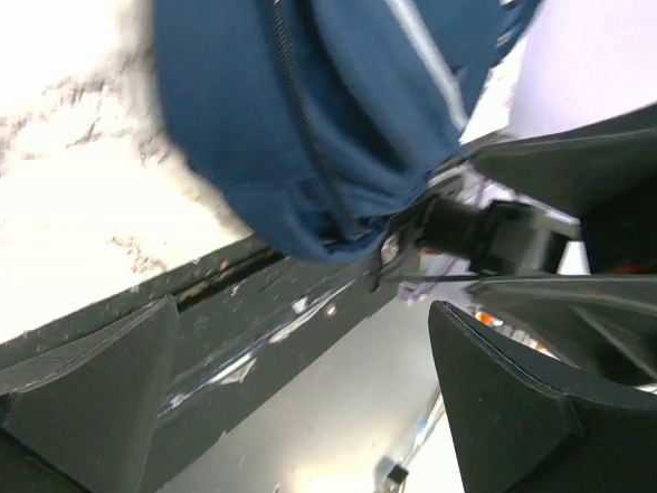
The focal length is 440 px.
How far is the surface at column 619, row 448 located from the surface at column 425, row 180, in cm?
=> 32.6cm.
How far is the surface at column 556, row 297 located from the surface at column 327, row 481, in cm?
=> 46.1cm.
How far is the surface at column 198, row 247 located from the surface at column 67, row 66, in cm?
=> 11.5cm.
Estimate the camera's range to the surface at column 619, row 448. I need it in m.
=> 0.055m.
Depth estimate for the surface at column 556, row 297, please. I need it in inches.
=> 6.4in.
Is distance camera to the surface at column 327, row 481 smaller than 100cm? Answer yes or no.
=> Yes.
